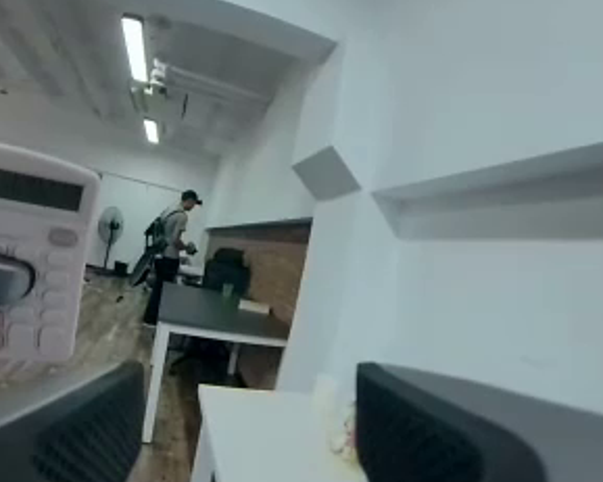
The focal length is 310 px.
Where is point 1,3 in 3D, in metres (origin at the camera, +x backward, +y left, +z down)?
(-1.986, 3.414, -2.755)

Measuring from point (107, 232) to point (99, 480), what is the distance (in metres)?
5.664

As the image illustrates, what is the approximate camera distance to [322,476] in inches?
23.07

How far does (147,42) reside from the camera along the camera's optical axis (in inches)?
97.42

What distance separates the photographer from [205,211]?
544.9 centimetres

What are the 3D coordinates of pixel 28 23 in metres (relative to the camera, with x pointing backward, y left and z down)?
(-2.427, 3.332, -2.691)

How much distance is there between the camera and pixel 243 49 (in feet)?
9.277

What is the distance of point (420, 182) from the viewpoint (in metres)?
0.954

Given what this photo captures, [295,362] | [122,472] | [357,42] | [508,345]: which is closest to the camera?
[122,472]

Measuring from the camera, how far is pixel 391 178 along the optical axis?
3.527ft

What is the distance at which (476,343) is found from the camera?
833 mm

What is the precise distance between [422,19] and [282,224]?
164.3cm

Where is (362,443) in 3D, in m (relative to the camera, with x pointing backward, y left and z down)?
(-0.089, -0.020, 0.061)

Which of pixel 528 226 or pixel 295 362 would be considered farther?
pixel 295 362

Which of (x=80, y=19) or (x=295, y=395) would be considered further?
(x=80, y=19)

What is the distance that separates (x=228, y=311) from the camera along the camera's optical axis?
213.2cm

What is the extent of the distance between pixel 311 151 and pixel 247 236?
237.9 cm

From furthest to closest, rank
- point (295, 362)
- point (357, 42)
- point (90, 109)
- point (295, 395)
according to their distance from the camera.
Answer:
1. point (90, 109)
2. point (295, 362)
3. point (357, 42)
4. point (295, 395)

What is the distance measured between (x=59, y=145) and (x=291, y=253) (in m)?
4.756

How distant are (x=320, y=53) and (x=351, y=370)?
1385mm

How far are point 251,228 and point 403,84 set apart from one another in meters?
2.484

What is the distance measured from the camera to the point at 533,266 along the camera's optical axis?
0.726 m

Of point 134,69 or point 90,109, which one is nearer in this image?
point 134,69
